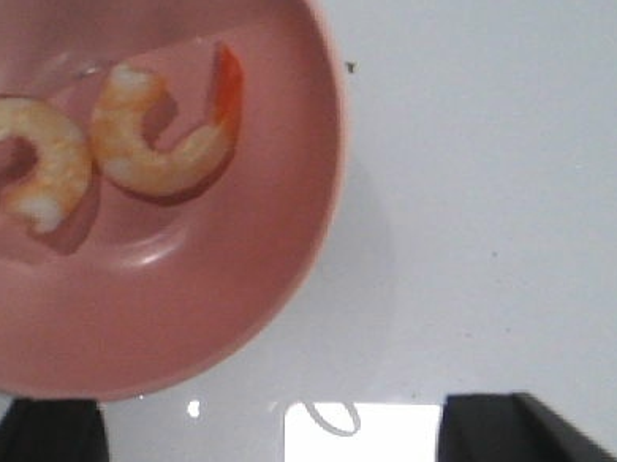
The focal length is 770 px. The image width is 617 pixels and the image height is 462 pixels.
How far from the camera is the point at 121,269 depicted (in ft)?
0.814

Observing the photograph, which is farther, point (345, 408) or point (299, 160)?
point (345, 408)

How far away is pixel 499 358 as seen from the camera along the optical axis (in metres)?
0.265

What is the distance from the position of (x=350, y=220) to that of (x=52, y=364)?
110 millimetres

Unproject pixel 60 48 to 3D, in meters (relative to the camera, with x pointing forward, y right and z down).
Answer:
(0.248, -0.080, -0.059)

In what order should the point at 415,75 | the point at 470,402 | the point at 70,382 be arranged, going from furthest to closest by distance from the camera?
the point at 415,75 > the point at 70,382 > the point at 470,402

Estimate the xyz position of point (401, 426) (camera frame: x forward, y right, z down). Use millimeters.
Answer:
(260, 31, 65)

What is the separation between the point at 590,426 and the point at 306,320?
0.102m

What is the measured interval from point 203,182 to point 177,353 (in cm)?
6.5

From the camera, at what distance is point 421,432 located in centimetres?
26.0

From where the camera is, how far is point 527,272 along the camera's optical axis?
268mm

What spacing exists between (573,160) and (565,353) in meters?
0.066

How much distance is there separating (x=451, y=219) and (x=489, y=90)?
4.6 centimetres

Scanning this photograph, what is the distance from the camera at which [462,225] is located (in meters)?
0.268

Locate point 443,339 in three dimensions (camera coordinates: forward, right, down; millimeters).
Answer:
(264, 46, 37)

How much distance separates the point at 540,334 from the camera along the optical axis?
0.876 ft

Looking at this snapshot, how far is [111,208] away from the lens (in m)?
0.250

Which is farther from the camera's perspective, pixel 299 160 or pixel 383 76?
pixel 383 76

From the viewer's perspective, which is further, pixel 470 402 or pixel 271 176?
pixel 271 176

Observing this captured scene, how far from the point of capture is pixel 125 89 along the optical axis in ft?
0.808

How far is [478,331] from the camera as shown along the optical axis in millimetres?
265

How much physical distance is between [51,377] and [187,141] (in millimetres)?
86

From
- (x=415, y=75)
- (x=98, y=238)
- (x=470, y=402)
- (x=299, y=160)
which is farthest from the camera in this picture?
(x=415, y=75)
